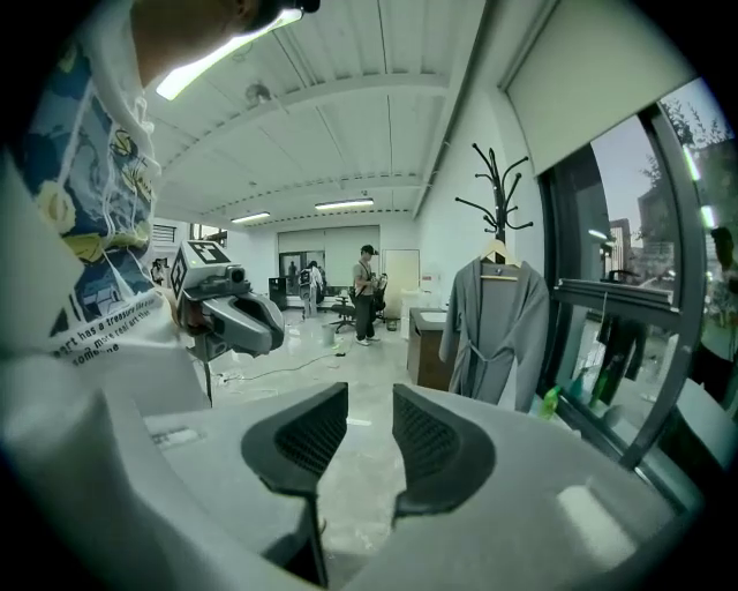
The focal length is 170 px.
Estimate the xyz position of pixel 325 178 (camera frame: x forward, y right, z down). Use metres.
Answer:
(2.789, -0.820, -2.153)

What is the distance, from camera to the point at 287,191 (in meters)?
3.079

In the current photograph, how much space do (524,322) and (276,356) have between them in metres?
2.594

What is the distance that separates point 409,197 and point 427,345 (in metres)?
3.649

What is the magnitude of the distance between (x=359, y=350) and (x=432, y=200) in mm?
2806

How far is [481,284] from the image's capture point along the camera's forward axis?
2.251ft

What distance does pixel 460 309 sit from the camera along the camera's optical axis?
0.788 m

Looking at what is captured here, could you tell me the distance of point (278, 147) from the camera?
1.762 m

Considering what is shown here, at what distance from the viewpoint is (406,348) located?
2.562 meters

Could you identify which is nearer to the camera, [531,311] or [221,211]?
[531,311]

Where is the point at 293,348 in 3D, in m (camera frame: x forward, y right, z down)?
(2.447, -1.164, 0.793)

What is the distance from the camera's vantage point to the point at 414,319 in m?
1.498

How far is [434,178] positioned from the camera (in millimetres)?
2545

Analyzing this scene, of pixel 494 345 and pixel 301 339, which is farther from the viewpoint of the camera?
pixel 301 339

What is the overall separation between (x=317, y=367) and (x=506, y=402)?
189.0cm

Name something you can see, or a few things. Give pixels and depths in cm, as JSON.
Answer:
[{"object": "robe", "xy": [496, 329], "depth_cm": 59.5}]

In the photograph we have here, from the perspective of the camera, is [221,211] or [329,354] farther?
[221,211]

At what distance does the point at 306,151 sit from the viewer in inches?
77.48
